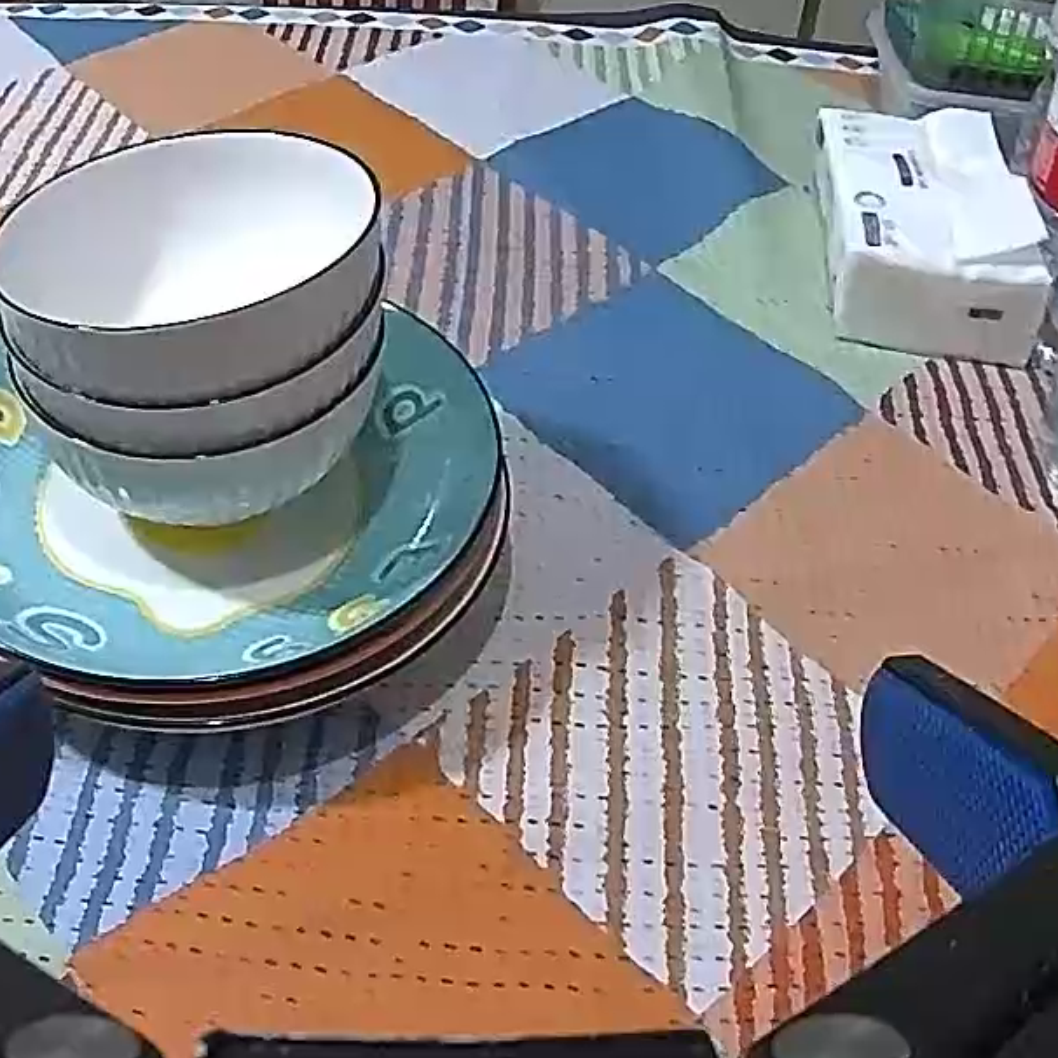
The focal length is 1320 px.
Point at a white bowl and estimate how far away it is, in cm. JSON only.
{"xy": [196, 489], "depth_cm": 35.3}
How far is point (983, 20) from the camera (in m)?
0.647
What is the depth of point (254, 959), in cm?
31.8
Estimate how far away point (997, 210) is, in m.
0.543
